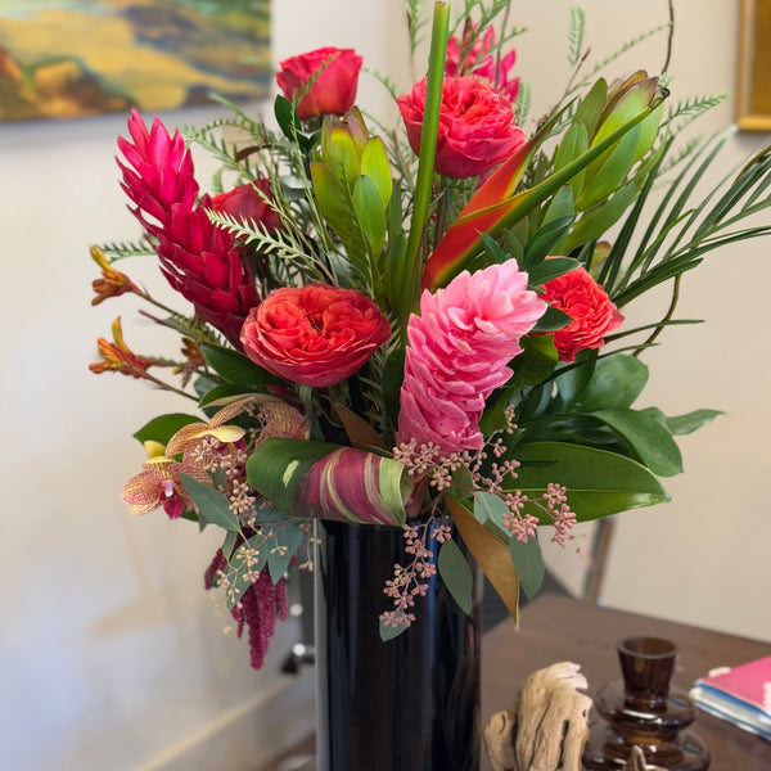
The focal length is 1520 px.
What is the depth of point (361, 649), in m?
1.196
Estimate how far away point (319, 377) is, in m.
1.069
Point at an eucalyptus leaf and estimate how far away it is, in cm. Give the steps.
Position in the image: (455, 573)
Endpoints: (445, 541), (468, 612)
Size in the image = sqrt((468 - 445)^2 + (612 - 541)^2) = 75 px
True size: about 5.5 cm
Depth = focal length * true size / size in the image = 1520 * 5.5 / 75 = 111.5 cm
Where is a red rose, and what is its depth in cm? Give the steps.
Position in the image: (314, 333)
Endpoints: (240, 338), (389, 328)
Size in the image = sqrt((389 - 240)^2 + (338 - 328)^2) = 149 px
True size: about 10.5 cm
Depth = focal length * true size / size in the image = 1520 * 10.5 / 149 = 107.1 cm
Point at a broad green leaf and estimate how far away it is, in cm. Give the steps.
Position in the image: (330, 482)
Endpoints: (247, 465), (407, 496)
Size in the image = sqrt((407 - 247)^2 + (496 - 465)^2) = 163 px
True size: about 11.7 cm
Depth = focal length * true size / size in the image = 1520 * 11.7 / 163 = 109.1 cm
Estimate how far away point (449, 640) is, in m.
1.210
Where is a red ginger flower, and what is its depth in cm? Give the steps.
Position in the image: (185, 226)
Endpoints: (131, 113), (239, 347)
Size in the image = sqrt((239 - 131)^2 + (347 - 113)^2) = 258 px
True size: about 18.4 cm
Depth = focal length * true size / size in the image = 1520 * 18.4 / 258 = 108.4 cm
